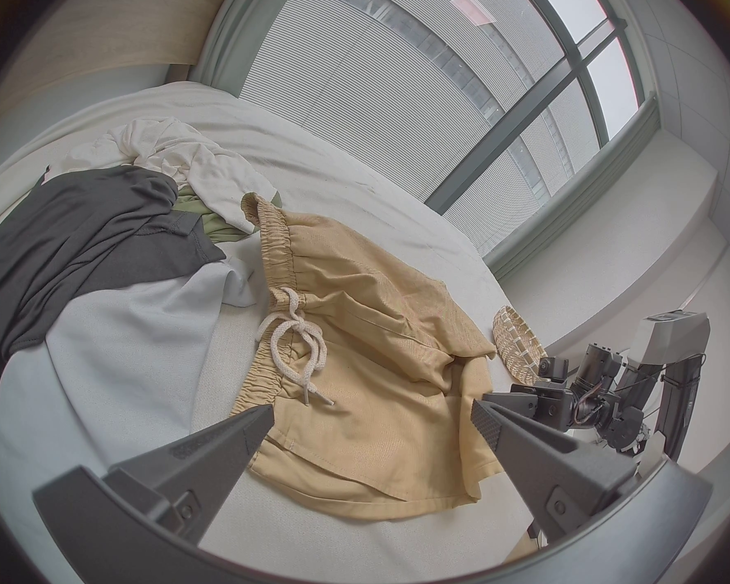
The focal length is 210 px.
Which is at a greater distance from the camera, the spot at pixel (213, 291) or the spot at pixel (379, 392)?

The spot at pixel (379, 392)

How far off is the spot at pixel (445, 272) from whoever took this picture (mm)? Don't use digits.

Six hundred sixteen millimetres

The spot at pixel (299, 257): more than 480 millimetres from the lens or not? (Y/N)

N

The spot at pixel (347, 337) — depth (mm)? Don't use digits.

Two hundred thirty-six millimetres

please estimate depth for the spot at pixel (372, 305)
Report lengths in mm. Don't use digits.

Two hundred twenty-two millimetres

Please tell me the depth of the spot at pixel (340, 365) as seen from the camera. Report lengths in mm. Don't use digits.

Two hundred eighteen millimetres

